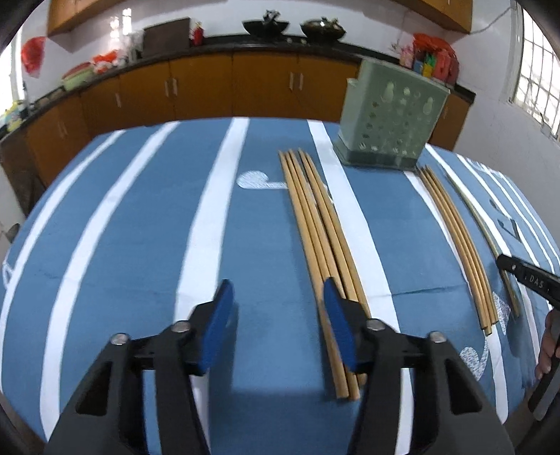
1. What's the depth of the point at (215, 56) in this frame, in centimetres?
94.0
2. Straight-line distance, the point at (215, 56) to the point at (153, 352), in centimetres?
139.4
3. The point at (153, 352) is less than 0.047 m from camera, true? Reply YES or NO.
NO
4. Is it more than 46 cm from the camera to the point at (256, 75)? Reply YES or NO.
YES
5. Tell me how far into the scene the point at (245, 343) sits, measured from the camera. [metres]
0.124
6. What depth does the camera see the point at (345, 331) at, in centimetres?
8.0
